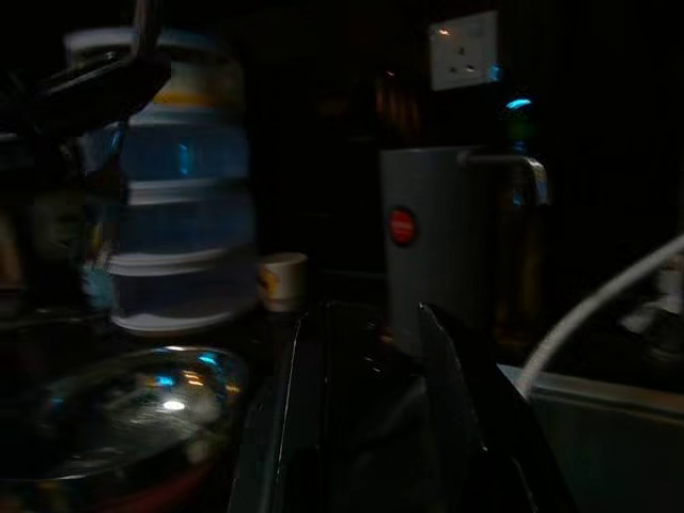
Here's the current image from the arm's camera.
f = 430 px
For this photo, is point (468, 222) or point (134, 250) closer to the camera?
point (468, 222)
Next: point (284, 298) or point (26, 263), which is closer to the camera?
point (284, 298)
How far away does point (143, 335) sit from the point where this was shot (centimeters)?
about 61.0cm
